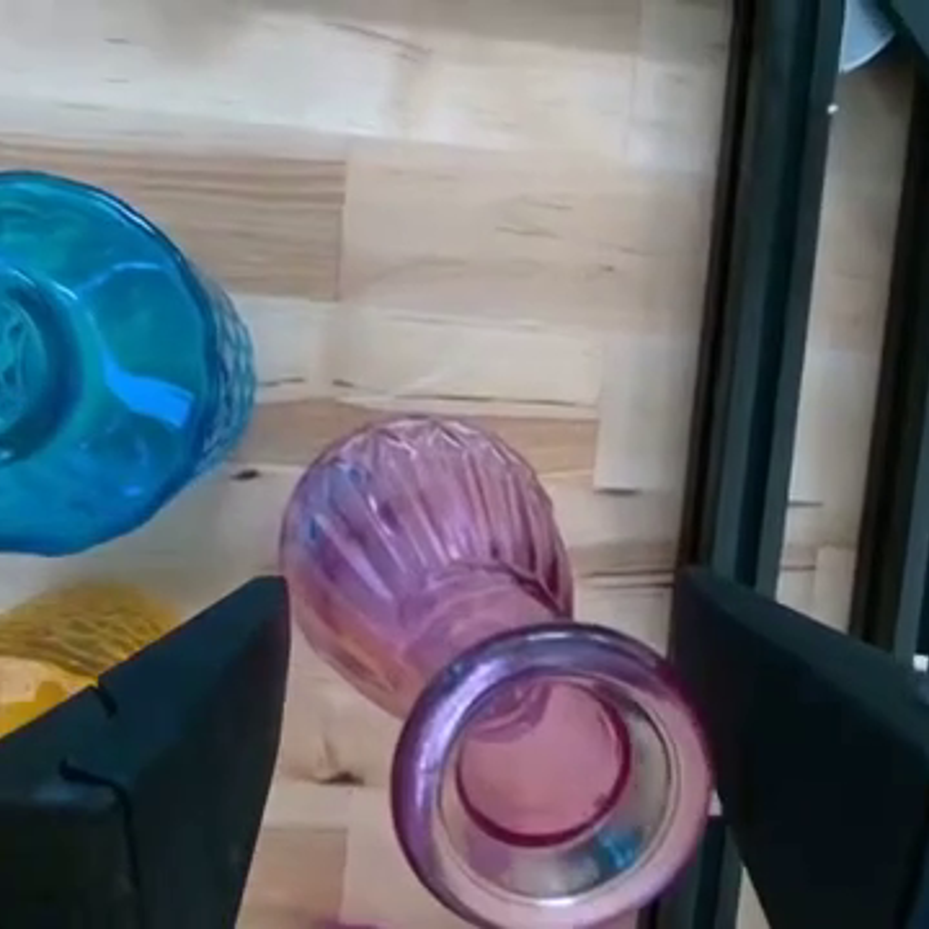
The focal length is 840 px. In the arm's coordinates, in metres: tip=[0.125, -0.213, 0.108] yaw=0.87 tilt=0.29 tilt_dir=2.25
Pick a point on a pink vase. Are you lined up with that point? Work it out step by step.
Pink vase: pixel (550, 759)
Going straight down, the gripper lands at: (484, 608)
Offset right in the picture ≈ 0.005 m
Offset up in the picture ≈ -0.014 m
Picture right, in the arm's axes = (cos(yaw), sin(yaw)) = (cos(0.87), sin(0.87)) = (0.645, 0.764)
Picture up, in the arm's axes = (-sin(yaw), cos(yaw)) = (-0.764, 0.645)
Move = offset right × picture right + offset up × picture up = 0.005 × (0.645, 0.764) + (-0.014) × (-0.764, 0.645) = (0.014, -0.005) m
New position = tip + move = (0.125, -0.213) + (0.014, -0.005) = (0.139, -0.218) m
Length of the move = √(0.014² + (-0.005)²) = 0.015 m
Lined up (within 0.02 m)? 0.015 < 0.02, so yes
